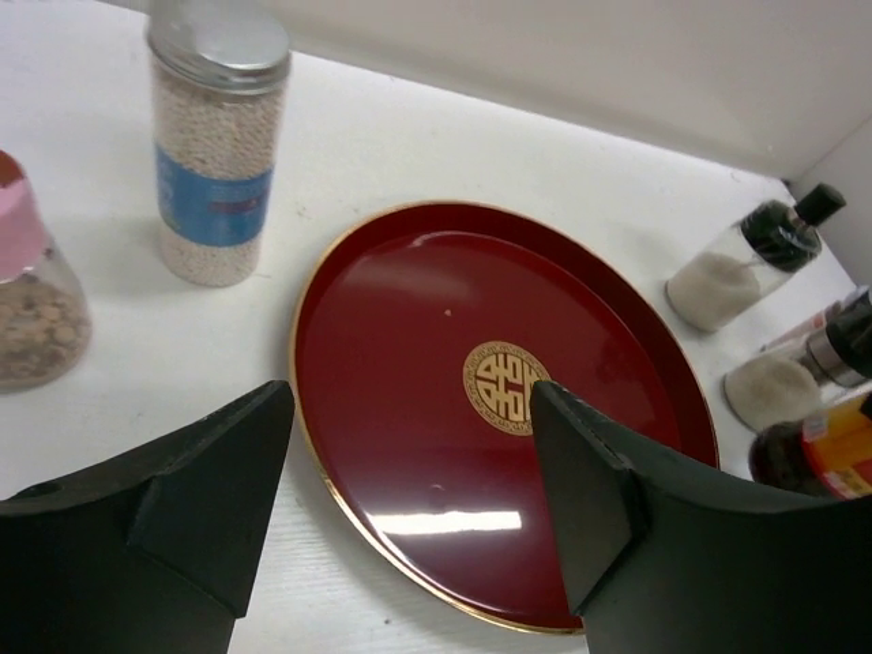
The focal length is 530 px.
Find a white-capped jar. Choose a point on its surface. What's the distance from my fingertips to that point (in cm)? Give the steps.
Where the fingertips would meet: pixel (408, 393), depth ≈ 14.9 cm
White-capped jar: pixel (220, 51), depth ≈ 21.5 cm
Forward = object depth - fingertip depth = 21.5 - 14.9 = 6.6 cm
Right of the fingertips ≈ -8.0 cm
Down from the fingertips ≈ -13.3 cm
Straight-line distance = √(forward² + right² + down²) = √(6.6² + (-8.0)² + (-13.3)²) = 16.9 cm
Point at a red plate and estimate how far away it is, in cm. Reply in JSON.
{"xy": [443, 305], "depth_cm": 38.0}
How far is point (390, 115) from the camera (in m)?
0.489
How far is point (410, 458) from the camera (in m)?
0.308
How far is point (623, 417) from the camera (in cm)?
38.3
